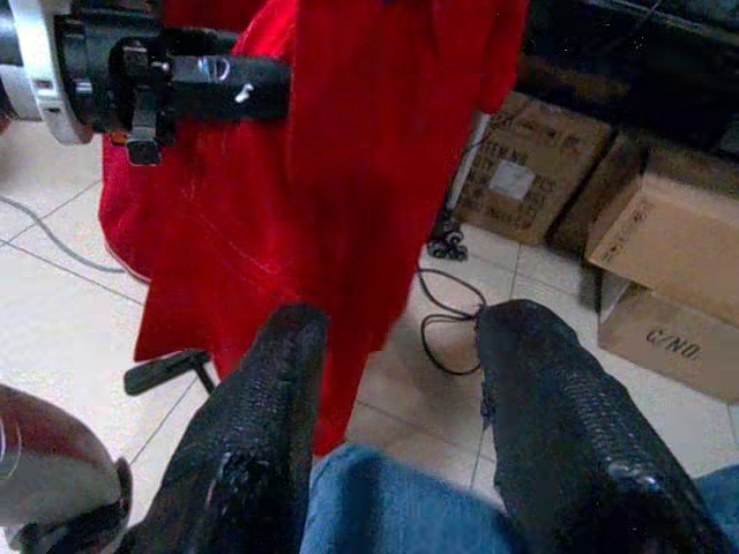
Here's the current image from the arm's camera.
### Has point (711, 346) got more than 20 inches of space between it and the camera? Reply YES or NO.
YES

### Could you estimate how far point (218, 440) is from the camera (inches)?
Roughly 2.3 inches

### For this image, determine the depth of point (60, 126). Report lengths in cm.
Roughly 20.3 centimeters

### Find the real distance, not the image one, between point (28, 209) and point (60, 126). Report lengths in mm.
Roughly 1109 millimeters

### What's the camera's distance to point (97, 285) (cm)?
Roughly 96.0 centimeters

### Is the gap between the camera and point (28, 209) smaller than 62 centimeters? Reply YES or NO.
NO

